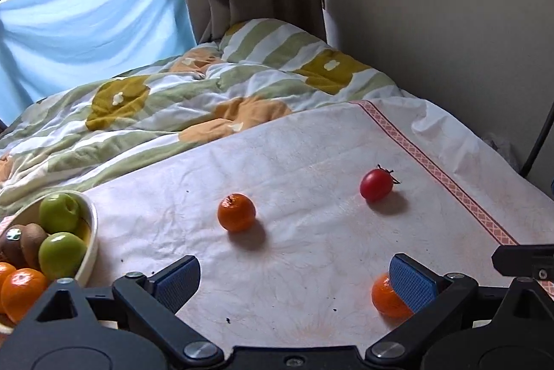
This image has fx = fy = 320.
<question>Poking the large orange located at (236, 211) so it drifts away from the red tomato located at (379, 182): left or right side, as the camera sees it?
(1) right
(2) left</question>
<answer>(1) right</answer>
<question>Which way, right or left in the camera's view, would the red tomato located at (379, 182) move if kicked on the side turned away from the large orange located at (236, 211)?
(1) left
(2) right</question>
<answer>(1) left</answer>
